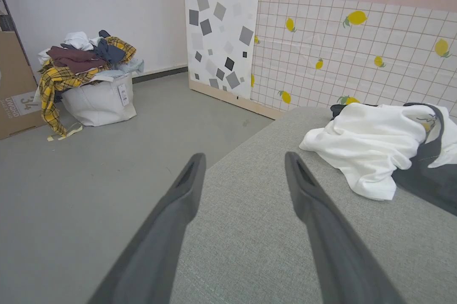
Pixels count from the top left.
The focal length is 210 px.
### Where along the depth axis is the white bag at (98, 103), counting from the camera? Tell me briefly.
About 104.4 cm from the camera.

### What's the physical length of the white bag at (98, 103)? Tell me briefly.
33.3 cm end to end.

